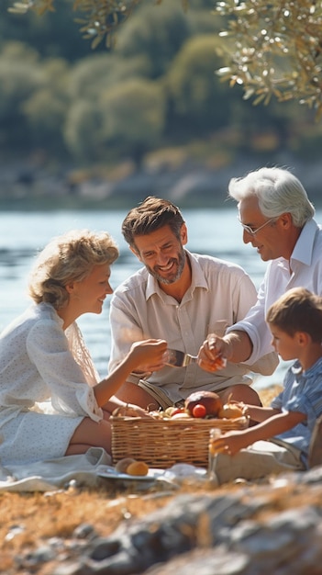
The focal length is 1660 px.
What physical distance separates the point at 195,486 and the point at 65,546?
110 cm

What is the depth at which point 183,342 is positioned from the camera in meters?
8.89

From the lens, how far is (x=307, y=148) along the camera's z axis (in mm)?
74940

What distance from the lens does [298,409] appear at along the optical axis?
6874mm

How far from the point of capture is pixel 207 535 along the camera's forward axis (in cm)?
472

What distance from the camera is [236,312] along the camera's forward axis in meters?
8.99

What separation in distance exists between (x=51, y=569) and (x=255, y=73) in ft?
25.2

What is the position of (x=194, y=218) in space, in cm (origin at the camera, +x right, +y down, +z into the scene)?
(112, -228, 5474)

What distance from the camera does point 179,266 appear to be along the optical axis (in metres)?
8.56

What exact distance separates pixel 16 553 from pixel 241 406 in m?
2.10

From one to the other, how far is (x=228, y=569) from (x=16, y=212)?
6022cm

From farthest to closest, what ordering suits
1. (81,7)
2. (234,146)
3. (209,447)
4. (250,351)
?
(234,146) → (81,7) → (250,351) → (209,447)

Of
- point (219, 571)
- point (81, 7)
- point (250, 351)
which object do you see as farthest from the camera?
point (81, 7)

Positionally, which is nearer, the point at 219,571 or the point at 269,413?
the point at 219,571

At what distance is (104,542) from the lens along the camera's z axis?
5.28 metres

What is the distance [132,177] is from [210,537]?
7146cm

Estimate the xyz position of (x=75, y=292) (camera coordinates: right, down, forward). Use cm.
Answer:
(-42, 2, 811)

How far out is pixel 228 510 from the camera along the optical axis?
16.0 ft

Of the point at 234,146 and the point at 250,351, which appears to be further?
the point at 234,146

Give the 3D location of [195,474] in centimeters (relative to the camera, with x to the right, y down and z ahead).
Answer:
(15, 81, 719)

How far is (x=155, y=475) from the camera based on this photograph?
727 cm

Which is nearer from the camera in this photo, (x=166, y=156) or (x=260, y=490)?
(x=260, y=490)

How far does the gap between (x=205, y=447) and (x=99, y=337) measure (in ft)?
39.9
